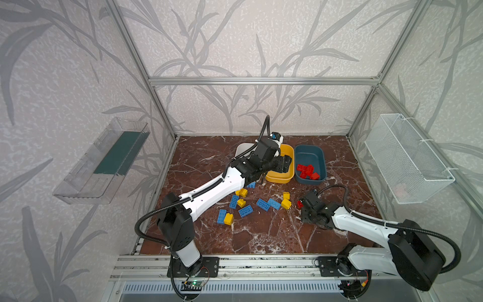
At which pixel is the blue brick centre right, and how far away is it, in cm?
(271, 202), 93.0 cm
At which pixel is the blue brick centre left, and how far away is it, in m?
(262, 204), 0.907 m
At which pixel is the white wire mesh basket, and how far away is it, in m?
(412, 171), 0.642 m
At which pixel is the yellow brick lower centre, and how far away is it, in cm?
(286, 203), 90.3 cm
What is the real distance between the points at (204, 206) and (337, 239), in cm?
65.6
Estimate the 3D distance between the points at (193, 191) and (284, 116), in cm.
83.5
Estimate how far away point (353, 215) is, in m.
0.56
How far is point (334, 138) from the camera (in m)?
1.22
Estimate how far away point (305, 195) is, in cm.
70.6
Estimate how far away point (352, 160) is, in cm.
111.4
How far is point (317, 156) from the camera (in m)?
1.10
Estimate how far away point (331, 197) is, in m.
0.97
